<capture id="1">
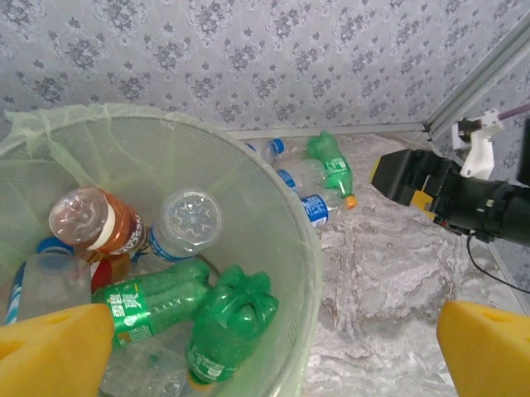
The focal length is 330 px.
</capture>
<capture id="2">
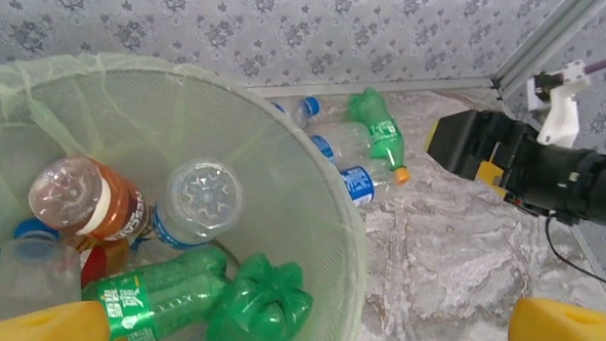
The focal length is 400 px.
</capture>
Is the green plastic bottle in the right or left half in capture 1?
Left.

